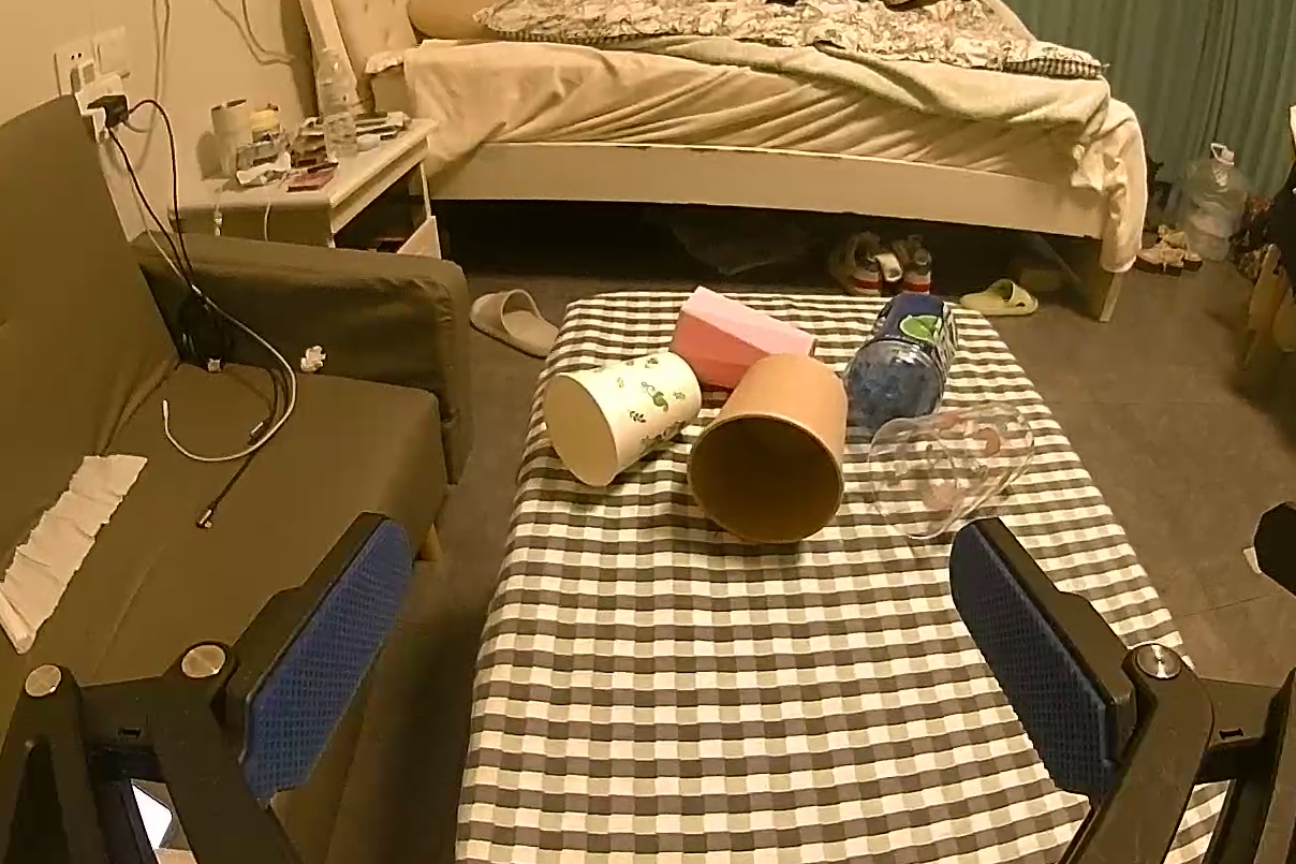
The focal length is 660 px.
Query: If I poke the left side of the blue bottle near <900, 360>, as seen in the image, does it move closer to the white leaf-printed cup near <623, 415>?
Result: no
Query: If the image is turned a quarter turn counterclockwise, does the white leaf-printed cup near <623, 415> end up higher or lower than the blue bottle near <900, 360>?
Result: lower
